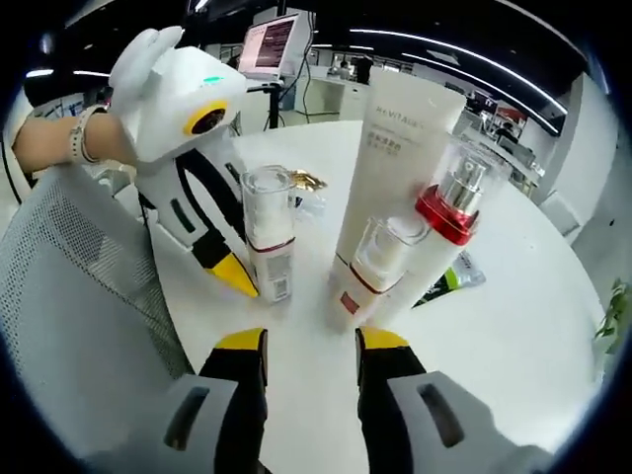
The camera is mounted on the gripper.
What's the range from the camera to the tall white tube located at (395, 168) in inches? 4.4
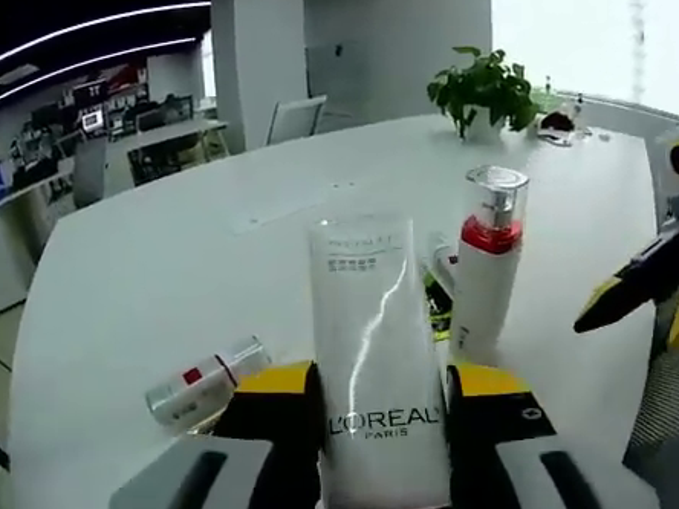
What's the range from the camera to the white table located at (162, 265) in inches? 17.8
